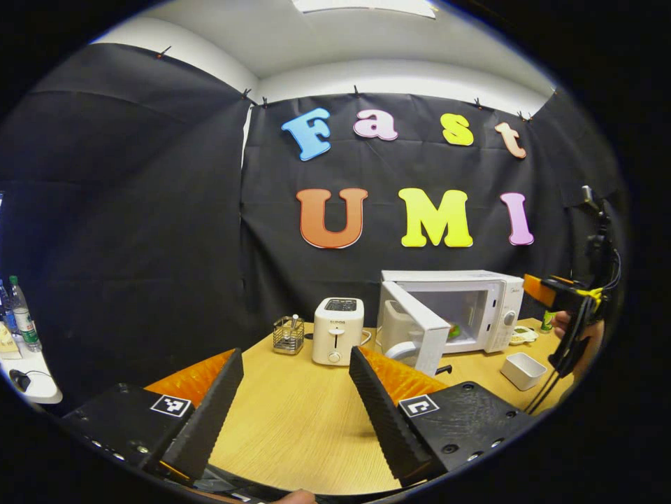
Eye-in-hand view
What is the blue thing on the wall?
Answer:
It is a large letter F.
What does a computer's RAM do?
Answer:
It temporarily holds the data and programs that the computer is currently using.
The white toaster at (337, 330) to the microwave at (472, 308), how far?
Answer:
about 396 mm
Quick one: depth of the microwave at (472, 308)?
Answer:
about 534 mm
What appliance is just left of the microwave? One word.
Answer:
Toaster
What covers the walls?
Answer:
Black fabric sheets are hung over the walls.
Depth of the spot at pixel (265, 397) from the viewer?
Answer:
about 311 mm
